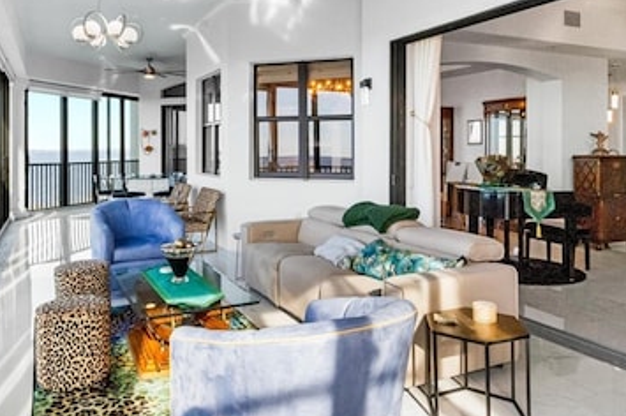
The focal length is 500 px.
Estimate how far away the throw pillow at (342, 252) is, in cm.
394.7
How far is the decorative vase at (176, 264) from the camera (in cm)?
353.3
